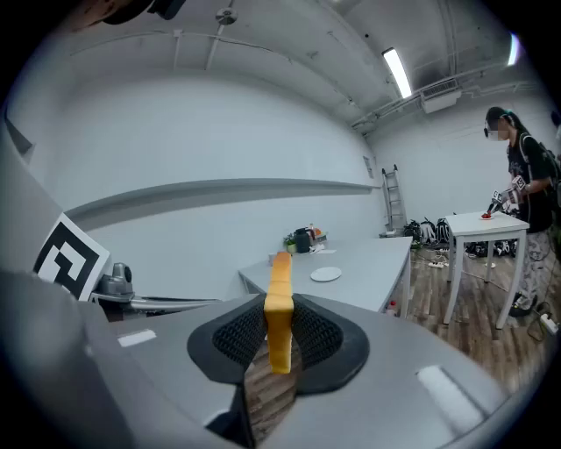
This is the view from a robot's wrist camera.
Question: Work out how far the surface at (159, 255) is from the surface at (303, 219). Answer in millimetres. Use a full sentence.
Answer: In the real scene, the surface at (159, 255) and the surface at (303, 219) are separated by 1345 millimeters, point to point.

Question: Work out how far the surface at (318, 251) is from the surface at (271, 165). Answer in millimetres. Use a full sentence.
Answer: In the real scene, the surface at (318, 251) and the surface at (271, 165) are separated by 868 millimeters, point to point.

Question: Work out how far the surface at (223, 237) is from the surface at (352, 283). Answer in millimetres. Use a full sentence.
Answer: In the real scene, the surface at (223, 237) and the surface at (352, 283) are separated by 933 millimeters, point to point.

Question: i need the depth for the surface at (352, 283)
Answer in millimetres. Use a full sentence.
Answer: The distance from the camera to the surface at (352, 283) is 471 millimeters.

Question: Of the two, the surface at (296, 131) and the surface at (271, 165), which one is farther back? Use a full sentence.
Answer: Between the surface at (296, 131) and the surface at (271, 165), the greater distance from the camera belongs to the surface at (296, 131).

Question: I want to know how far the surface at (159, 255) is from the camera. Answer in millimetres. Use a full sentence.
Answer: Looking through the camera, the surface at (159, 255) is about 740 millimeters away.

